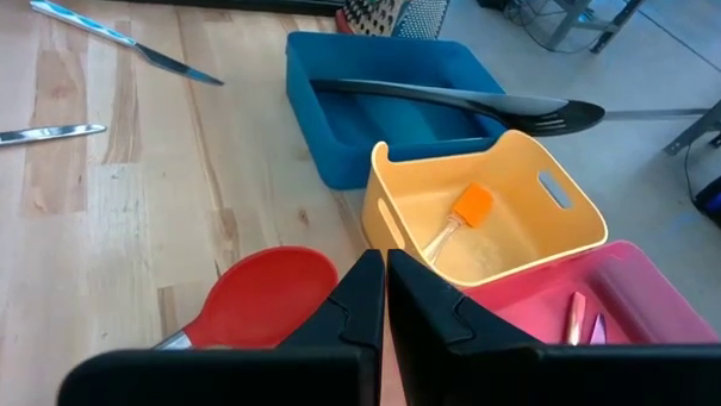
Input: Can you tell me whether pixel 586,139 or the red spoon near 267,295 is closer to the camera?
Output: red spoon near 267,295
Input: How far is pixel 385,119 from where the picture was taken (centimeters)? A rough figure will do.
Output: 49
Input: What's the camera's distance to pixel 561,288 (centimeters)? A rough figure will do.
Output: 39
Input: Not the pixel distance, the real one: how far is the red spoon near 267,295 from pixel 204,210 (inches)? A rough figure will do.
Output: 4
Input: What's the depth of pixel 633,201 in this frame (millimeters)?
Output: 2061
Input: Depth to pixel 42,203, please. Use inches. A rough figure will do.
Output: 12
